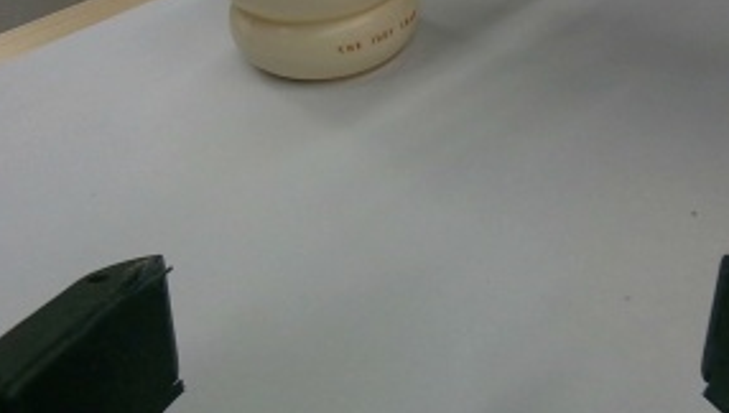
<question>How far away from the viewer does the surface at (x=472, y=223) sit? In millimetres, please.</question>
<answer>220 millimetres.</answer>
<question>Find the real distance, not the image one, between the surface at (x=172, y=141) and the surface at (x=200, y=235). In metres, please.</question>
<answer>0.07 metres.</answer>
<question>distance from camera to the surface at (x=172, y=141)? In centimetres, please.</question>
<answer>28 centimetres.</answer>
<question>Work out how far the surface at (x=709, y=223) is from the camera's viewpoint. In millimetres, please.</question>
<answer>206 millimetres.</answer>
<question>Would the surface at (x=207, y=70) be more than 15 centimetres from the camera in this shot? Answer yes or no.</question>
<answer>Yes.</answer>
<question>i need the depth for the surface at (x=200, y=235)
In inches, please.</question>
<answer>9 inches.</answer>
